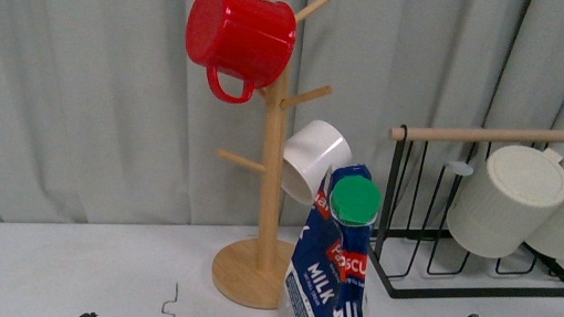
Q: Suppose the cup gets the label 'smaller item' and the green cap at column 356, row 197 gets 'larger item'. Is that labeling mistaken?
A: yes
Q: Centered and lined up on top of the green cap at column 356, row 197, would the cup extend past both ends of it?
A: yes
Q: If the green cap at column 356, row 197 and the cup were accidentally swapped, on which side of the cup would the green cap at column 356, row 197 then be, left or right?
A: left
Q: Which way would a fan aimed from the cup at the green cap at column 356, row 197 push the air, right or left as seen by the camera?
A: right
